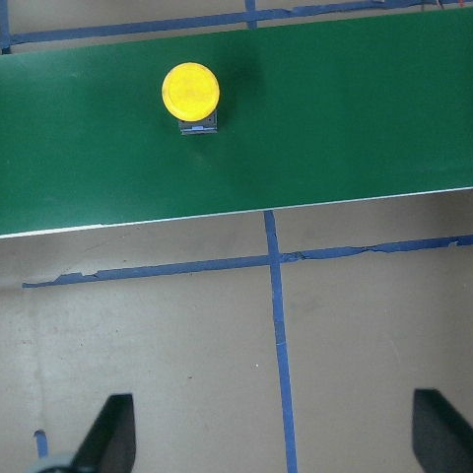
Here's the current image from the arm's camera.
On a mirror-reversed display of this view, which side of the yellow button near (189, 86) would the green conveyor belt near (419, 102) show up on, left or right? Answer: Left.
Would a person facing the camera see the yellow button near (189, 86) to the left of the green conveyor belt near (419, 102)? Answer: No.
